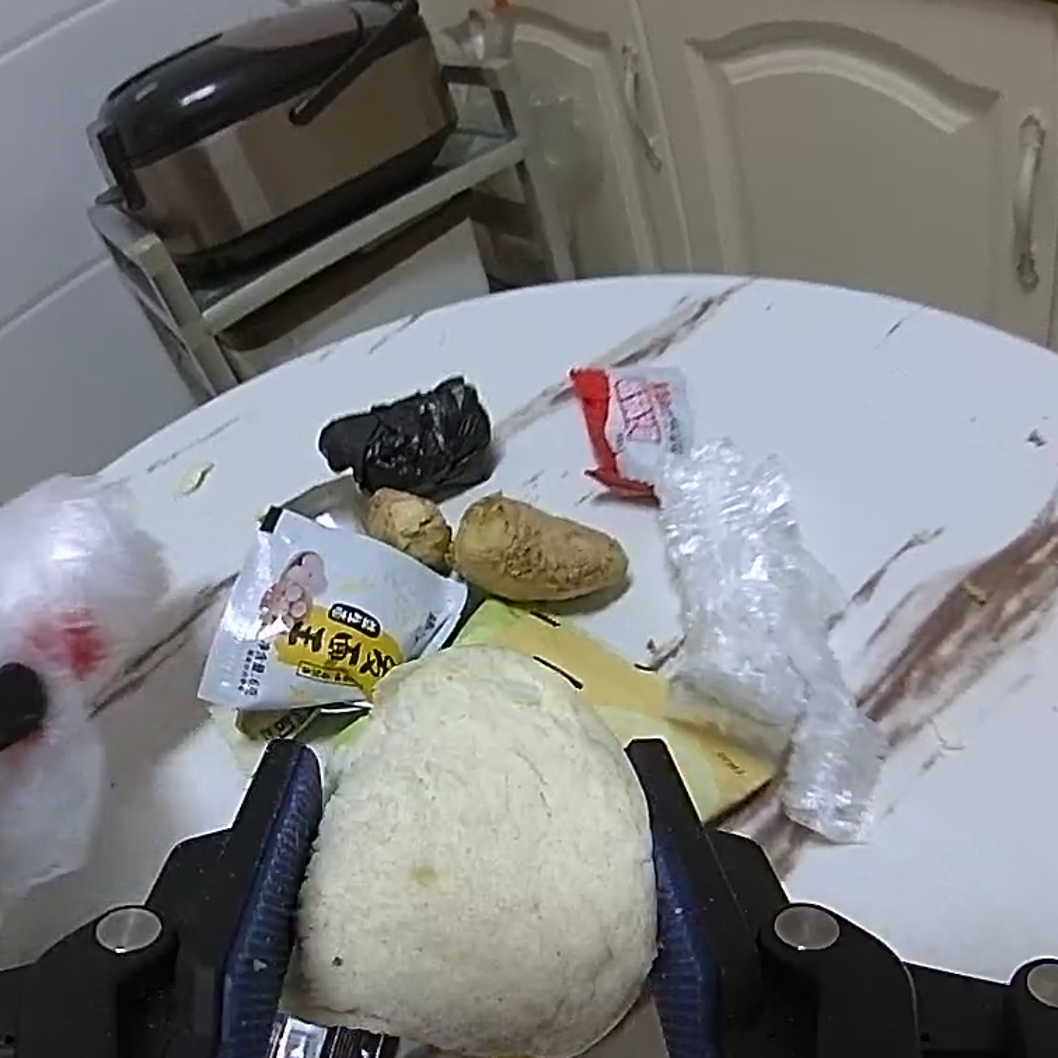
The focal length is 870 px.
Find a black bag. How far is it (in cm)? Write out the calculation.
Pixel: (412, 439)
Opposite edges: (349, 473), (491, 423)
Size in pixels = √((491 - 349)² + (473 - 423)²) = 151 px
Physical size ≈ 5.0 cm
Depth = focal length · physical size / size in pixels = 870 · 5.0 / 151 = 28.8 cm
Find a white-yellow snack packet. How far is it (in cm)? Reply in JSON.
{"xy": [328, 628], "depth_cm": 21.3}
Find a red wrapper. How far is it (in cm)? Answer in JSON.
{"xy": [629, 425], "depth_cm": 27.5}
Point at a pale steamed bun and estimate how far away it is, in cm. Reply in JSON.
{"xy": [482, 852], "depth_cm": 9.5}
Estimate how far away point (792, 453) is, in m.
0.262
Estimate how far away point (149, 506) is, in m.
0.358
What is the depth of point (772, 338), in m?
0.306
